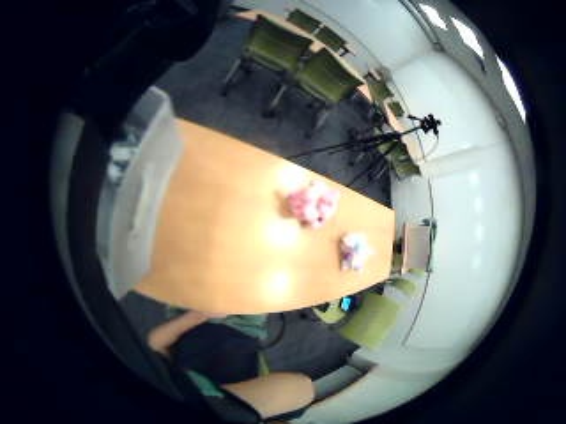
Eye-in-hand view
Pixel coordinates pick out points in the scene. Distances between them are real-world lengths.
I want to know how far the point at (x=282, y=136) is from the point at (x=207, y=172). It comes to 1084 millimetres.
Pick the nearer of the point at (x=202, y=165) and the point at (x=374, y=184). The point at (x=202, y=165) is in front.
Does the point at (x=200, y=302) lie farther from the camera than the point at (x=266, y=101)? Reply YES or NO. NO
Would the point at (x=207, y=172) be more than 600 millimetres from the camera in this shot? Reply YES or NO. NO
